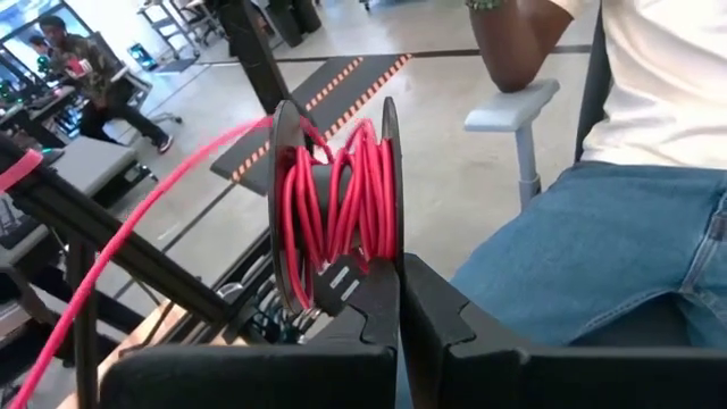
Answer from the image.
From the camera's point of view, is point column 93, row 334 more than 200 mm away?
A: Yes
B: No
A
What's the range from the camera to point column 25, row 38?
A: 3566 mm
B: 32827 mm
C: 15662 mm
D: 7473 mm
A
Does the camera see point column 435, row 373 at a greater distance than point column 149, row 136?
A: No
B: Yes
A
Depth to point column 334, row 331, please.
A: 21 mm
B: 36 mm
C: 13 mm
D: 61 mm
D
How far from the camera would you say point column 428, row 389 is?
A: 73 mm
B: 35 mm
A
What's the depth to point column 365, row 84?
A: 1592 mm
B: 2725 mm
B
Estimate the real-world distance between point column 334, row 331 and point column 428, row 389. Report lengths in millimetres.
26 mm
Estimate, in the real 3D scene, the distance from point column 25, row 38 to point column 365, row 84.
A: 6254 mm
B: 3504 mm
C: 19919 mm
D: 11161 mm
B
